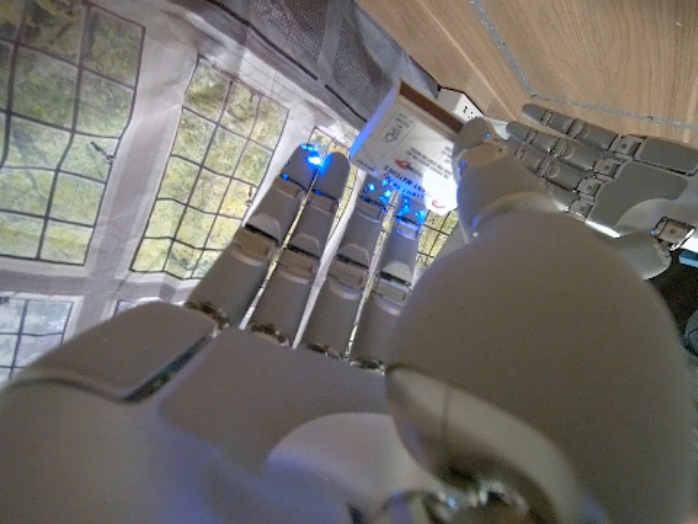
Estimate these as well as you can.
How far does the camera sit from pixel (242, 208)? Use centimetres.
Close to 61.9 cm.
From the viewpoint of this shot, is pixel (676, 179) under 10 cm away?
No.
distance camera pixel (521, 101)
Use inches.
Close to 27.5 in.
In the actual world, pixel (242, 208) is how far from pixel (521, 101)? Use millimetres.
My estimate is 615 mm.
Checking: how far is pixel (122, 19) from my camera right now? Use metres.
0.405 m from the camera.
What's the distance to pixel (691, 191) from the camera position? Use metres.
Pixel (691, 191) sits about 0.291 m away.
